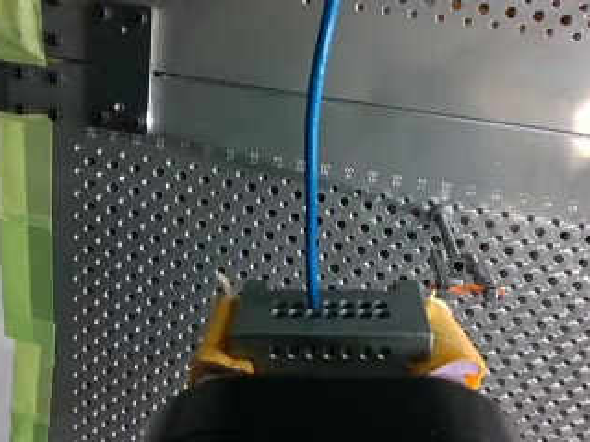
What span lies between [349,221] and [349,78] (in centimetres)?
11.6

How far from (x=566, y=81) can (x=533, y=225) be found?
0.113m

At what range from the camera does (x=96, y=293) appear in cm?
51.9

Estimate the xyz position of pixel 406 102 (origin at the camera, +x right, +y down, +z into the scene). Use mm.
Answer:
(87, -93, 432)

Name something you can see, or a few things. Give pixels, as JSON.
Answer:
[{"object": "connector", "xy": [332, 319]}]

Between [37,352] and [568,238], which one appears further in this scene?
[37,352]

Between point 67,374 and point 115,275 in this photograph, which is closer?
point 115,275

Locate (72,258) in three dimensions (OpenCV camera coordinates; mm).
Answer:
(-200, 34, 514)

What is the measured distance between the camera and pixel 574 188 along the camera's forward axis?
0.429 metres

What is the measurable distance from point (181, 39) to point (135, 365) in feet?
0.985

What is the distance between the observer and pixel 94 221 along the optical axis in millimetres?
500

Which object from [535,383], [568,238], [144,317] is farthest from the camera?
[144,317]

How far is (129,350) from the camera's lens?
53.0 cm

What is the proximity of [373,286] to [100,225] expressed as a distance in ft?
0.807

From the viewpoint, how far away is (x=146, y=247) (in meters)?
0.502

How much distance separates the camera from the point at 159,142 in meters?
0.472

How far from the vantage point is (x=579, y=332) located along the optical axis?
1.503 ft

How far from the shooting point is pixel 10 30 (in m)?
0.462
